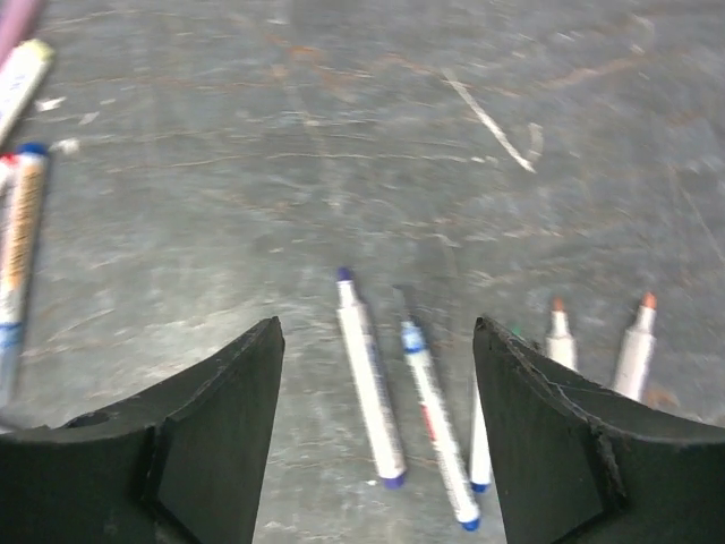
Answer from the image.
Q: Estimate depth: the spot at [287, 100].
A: 25.8 cm
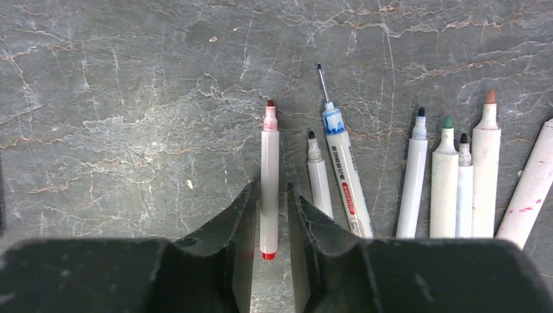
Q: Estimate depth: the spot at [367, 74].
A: 14.5 cm
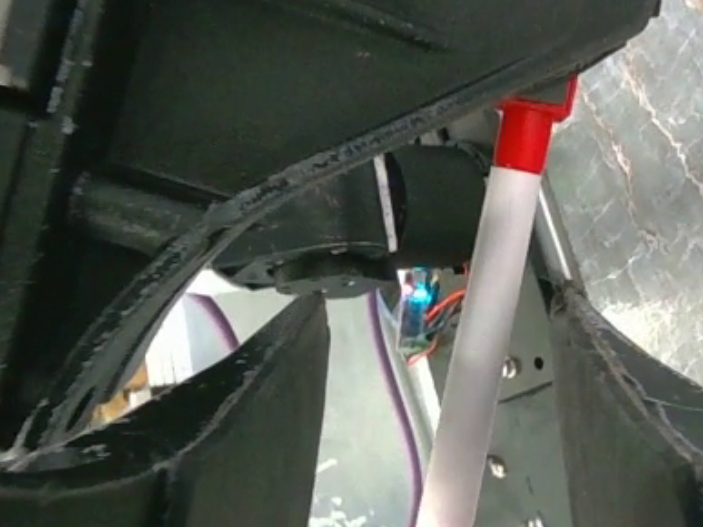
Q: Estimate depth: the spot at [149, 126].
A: 12.3 cm
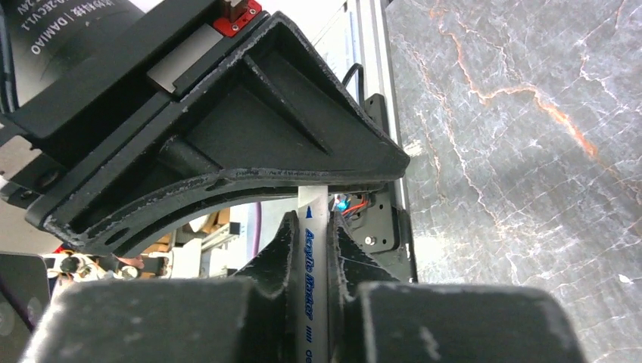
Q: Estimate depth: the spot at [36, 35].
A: 10.0 cm
